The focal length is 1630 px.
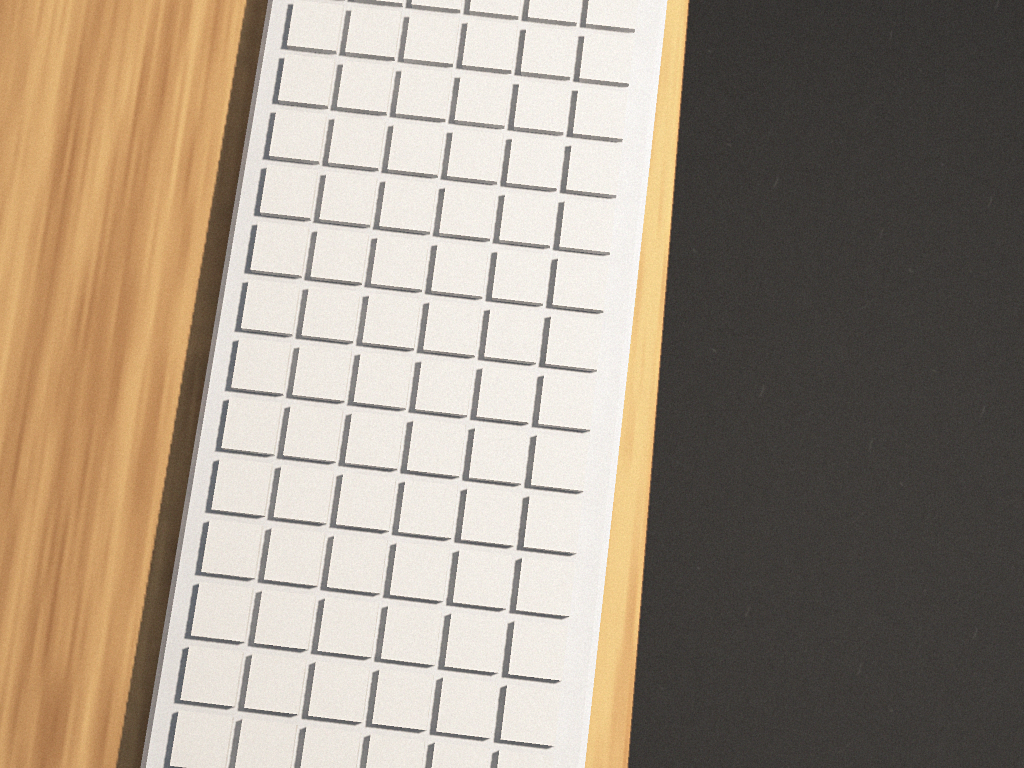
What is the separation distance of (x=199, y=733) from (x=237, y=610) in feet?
0.122

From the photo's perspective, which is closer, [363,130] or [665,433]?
[363,130]

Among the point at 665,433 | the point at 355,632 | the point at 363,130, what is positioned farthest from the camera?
the point at 665,433

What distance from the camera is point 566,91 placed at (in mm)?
524

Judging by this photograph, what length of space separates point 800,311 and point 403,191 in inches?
35.68

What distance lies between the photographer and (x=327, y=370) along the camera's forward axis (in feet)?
1.652

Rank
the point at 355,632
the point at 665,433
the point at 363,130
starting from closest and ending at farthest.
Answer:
the point at 355,632, the point at 363,130, the point at 665,433

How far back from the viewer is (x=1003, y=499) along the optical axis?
1343mm

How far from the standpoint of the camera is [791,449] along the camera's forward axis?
1353mm

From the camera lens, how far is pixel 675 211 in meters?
1.399

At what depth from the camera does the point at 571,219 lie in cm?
51.4

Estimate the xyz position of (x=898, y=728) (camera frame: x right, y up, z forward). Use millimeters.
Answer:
(308, -274, 1303)

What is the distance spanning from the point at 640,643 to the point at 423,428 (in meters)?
0.851

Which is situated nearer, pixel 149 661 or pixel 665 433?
pixel 149 661

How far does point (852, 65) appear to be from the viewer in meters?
1.428

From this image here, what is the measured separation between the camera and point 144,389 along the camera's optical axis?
520 millimetres

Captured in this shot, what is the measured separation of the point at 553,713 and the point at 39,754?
157 millimetres

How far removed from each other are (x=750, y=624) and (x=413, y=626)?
34.35 inches

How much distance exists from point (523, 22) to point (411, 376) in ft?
0.405

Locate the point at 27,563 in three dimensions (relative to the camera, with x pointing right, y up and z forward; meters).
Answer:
(-0.150, -0.056, 0.507)

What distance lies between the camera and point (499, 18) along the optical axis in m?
0.533

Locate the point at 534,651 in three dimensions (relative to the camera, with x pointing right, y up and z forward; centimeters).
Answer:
(0.7, -7.9, 48.4)

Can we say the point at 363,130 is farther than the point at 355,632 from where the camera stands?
Yes
